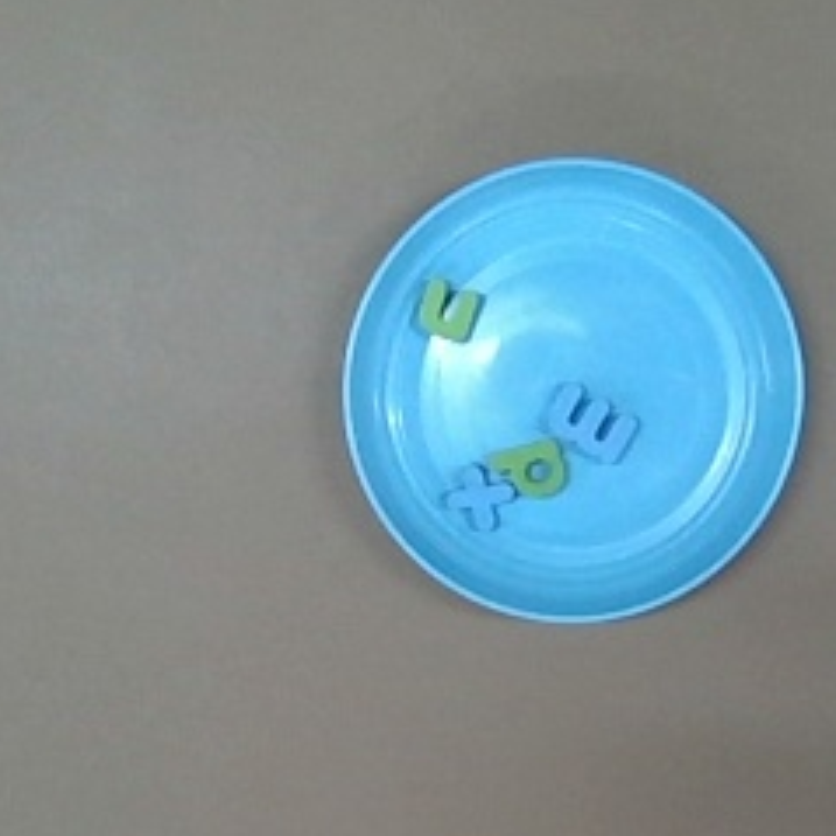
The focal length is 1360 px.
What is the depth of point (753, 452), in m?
0.599
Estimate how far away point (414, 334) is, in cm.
60.2
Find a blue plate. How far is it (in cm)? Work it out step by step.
Location: (575, 358)
Edge pixels: (573, 159), (573, 620)
Size in pixels = 620 - 159 = 461 px
True size ≈ 20.0 cm
Distance from the camera = focal length · true size / size in pixels = 1360 · 20.0 / 461 = 59.0 cm
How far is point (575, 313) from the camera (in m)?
0.603
